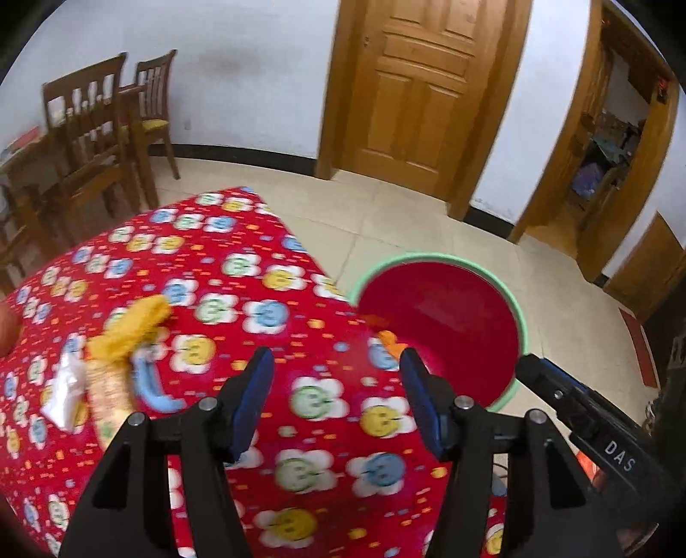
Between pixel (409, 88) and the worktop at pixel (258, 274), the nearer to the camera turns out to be the worktop at pixel (258, 274).
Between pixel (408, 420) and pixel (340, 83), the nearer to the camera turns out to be pixel (408, 420).
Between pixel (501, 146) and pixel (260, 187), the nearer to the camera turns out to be pixel (501, 146).
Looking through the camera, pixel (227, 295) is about 9.2 inches away.
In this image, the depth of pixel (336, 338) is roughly 8.6 inches.
